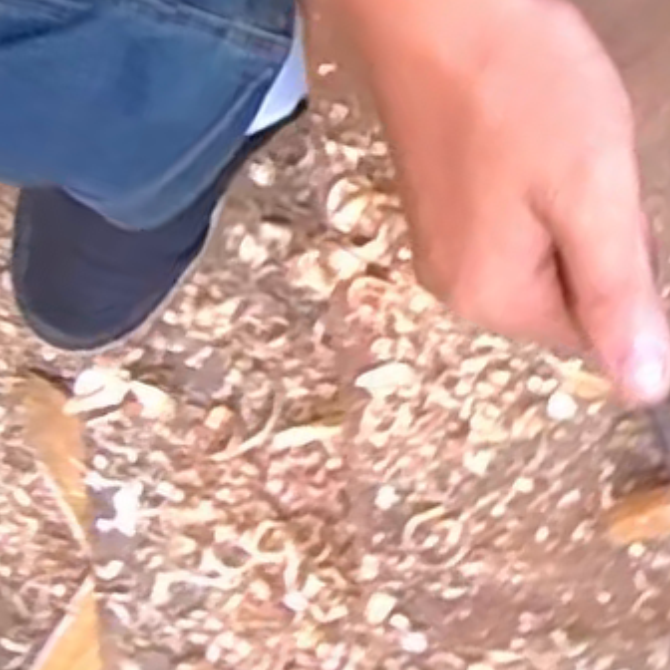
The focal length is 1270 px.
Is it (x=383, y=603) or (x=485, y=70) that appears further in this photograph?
(x=383, y=603)

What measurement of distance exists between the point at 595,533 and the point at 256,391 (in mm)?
245

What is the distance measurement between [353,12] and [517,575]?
239mm

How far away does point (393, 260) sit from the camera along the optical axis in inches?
19.52

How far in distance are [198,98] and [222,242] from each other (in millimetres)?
136

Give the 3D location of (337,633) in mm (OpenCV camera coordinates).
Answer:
(1, 149, 635)

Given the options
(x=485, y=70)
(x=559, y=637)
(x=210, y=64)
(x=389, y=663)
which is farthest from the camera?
(x=389, y=663)

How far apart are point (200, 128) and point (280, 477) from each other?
186 mm

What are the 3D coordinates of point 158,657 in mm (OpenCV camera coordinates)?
(-89, 164, 651)

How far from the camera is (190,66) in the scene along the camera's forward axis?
0.538m

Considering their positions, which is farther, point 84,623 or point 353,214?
point 84,623

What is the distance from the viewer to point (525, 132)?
11.82 inches

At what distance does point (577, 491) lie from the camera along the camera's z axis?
0.467 meters

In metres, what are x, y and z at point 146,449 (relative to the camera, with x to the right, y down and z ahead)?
(-0.097, 0.060, 0.669)

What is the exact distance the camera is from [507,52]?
302mm

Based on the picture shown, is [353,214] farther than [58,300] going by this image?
No

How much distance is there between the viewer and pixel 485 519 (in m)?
0.478

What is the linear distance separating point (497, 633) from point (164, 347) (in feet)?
0.890

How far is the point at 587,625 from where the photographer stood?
461mm

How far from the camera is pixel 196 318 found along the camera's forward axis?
2.199 feet

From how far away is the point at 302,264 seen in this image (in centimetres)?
67.3

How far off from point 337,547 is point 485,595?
173mm

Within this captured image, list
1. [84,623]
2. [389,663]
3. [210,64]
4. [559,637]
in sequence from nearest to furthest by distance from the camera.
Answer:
[559,637] → [210,64] → [389,663] → [84,623]
